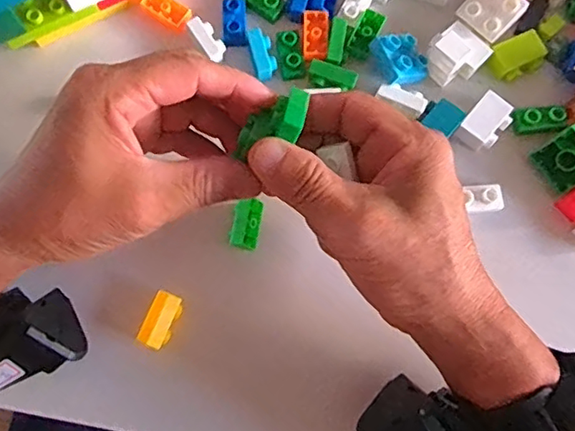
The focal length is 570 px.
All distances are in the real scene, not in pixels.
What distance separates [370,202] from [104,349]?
0.192 m

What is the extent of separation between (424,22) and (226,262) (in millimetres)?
214

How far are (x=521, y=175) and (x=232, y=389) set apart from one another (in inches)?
8.98

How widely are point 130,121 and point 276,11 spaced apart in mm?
173

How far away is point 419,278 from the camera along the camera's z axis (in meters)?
0.249

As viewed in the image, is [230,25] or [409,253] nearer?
[409,253]

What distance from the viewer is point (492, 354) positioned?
257 mm

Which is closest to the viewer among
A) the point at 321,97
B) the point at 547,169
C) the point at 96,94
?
the point at 96,94

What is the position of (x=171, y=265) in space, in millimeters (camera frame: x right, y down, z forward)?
(-72, 31, 348)

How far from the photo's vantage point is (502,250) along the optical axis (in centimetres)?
36.6

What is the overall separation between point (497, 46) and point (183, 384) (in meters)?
0.299

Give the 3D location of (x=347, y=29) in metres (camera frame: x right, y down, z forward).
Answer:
(0.040, -0.123, 0.375)

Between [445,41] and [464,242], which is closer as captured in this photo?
[464,242]

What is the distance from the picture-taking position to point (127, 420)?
0.338 metres

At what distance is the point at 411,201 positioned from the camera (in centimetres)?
25.5

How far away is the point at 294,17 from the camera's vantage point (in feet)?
1.245

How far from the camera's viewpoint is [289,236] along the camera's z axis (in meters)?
0.358

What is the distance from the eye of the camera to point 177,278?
0.349 metres

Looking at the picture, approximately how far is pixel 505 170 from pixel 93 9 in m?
0.292

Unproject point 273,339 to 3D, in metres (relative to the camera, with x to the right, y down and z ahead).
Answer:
(-0.009, 0.077, 0.356)

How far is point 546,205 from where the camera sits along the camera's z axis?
36.6 centimetres

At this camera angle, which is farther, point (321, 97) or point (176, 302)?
point (176, 302)

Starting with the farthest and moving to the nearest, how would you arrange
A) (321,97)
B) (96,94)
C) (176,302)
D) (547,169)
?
(547,169)
(176,302)
(321,97)
(96,94)
